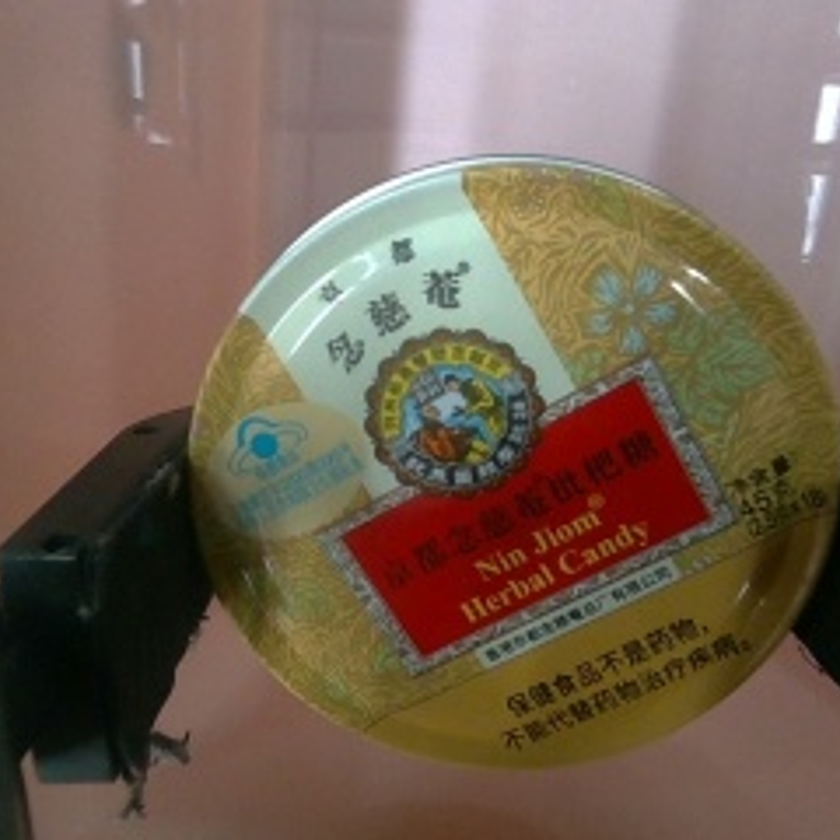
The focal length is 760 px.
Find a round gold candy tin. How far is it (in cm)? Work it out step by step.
Position in the image: (516, 456)
Edges: (231, 323), (797, 606)
Apparent size = √((797 - 231)² + (606 - 323)²) = 633 px
Real size ≈ 6.7 cm
Depth = focal length · real size / apparent size = 760 · 6.7 / 633 = 8.0 cm
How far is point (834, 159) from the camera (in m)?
0.174
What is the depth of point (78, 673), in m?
0.067
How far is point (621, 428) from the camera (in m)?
0.076
